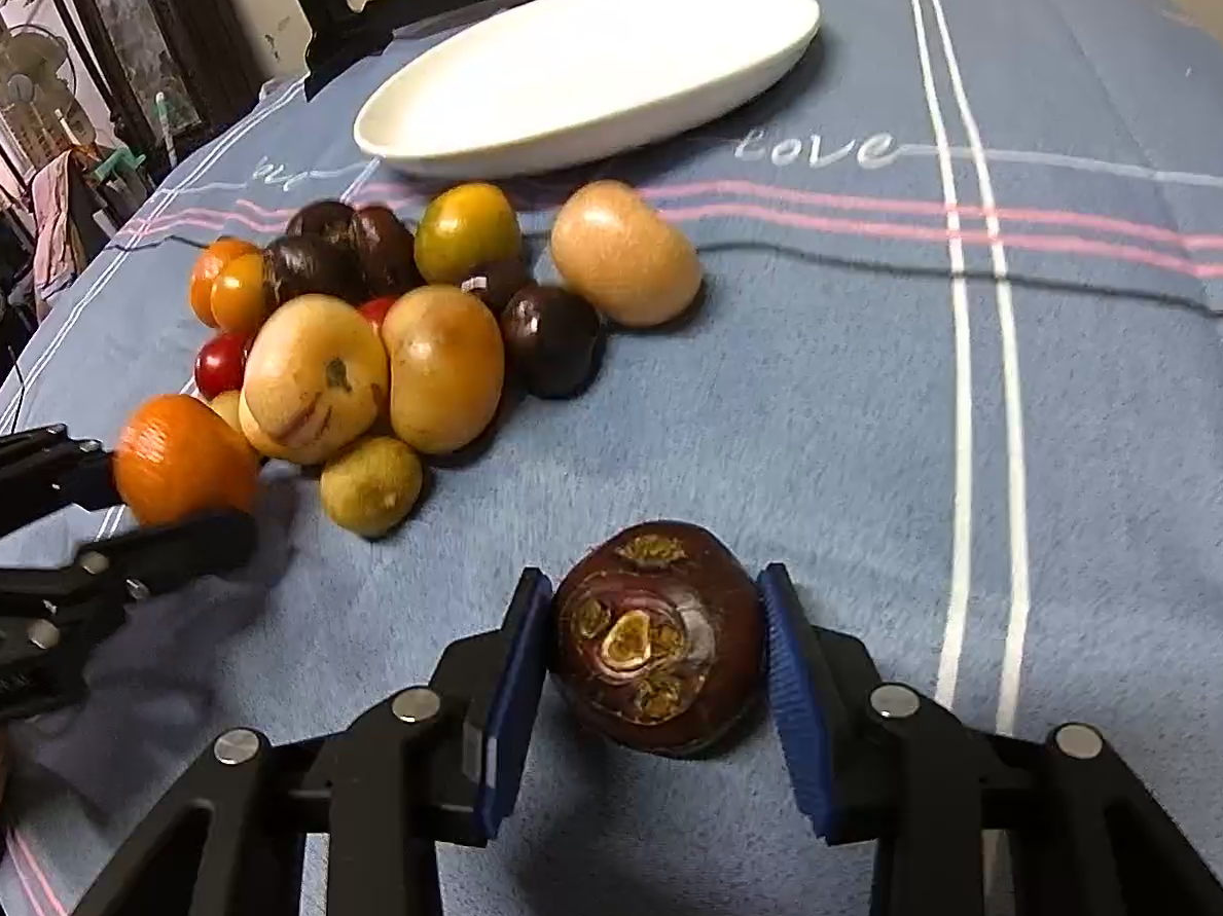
If the robot exchanged the positions of the small yellow fruit at 371,482 and the pale yellow fruit at 617,255, would the pale yellow fruit at 617,255 appear on the right or left of the small yellow fruit at 371,482?

left

If I want to set a napkin beside the small yellow fruit at 371,482 on the side away from the dark purple fruit at 657,659, which side of the small yellow fruit at 371,482 is that in the image, right or left?

left

